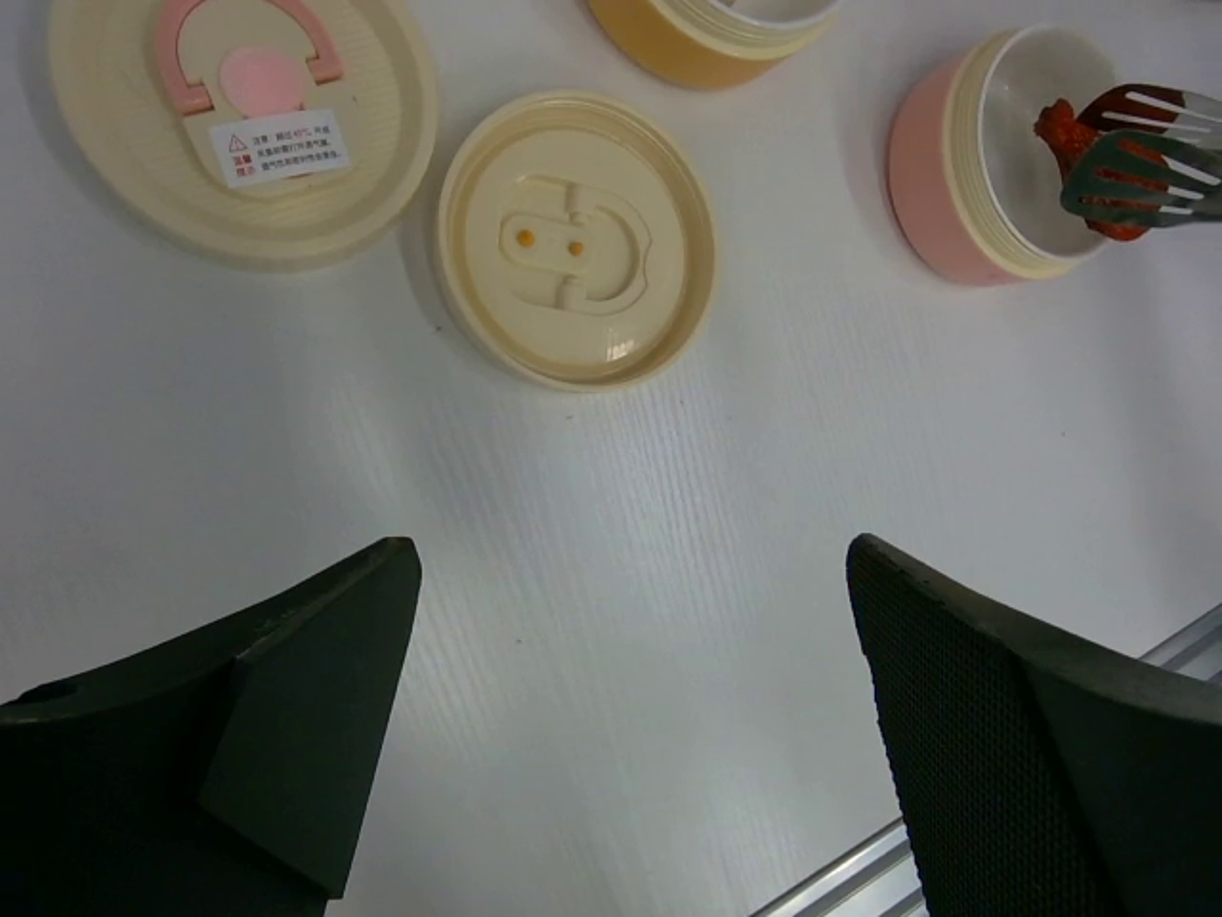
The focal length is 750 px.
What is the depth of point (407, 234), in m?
0.277
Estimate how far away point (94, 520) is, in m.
0.240
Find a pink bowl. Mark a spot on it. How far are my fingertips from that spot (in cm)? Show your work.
Where the fingertips would meet: at (625, 556), depth ≈ 14.9 cm
Pink bowl: at (930, 220), depth ≈ 35.1 cm
Forward = object depth − fingertip depth = 35.1 − 14.9 = 20.2 cm
Right of the fingertips ≈ 14.6 cm
Down from the fingertips ≈ -13.2 cm
Total distance = √(forward² + right² + down²) = √(20.2² + 14.6² + (-13.2)²) = 28.2 cm
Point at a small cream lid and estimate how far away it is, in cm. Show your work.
Position in the image: (575, 218)
Edges: (576, 94), (576, 388)
Span in pixels = 388 − 94 = 294 px
Physical span ≈ 11.4 cm
Depth = focal length × physical span ÷ span in pixels = 750 × 11.4 ÷ 294 = 29.1 cm
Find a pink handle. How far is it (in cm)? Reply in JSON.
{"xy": [193, 100], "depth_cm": 23.4}
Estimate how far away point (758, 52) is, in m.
0.289
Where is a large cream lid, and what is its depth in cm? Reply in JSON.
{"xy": [149, 75], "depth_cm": 23.1}
